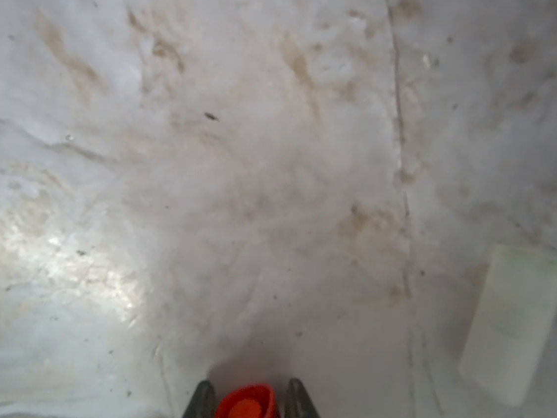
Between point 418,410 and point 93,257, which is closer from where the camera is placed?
point 93,257

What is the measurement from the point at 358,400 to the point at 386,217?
0.052 meters

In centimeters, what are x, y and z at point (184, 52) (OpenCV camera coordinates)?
(-2.2, -3.3, 7.5)

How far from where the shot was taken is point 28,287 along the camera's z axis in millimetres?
82

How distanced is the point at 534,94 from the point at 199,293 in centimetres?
9.6

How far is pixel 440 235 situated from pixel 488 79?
3.7cm

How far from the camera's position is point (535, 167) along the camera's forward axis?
0.092 m

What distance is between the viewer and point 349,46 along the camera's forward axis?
0.260 feet

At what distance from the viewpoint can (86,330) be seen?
8.6cm

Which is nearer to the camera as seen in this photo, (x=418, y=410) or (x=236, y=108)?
(x=236, y=108)

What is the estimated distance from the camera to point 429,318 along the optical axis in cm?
9.8

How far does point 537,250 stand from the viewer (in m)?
0.097

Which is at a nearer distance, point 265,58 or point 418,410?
point 265,58

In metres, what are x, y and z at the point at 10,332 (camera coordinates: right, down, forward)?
(-0.072, 0.031, 0.084)

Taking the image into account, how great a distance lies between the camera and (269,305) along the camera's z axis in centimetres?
9.1

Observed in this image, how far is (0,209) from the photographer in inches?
3.02

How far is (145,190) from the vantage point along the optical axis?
0.080 m

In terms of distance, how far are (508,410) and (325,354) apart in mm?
61

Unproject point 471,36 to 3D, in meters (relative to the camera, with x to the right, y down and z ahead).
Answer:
(0.045, -0.038, 0.082)

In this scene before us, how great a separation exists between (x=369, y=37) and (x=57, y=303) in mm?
100
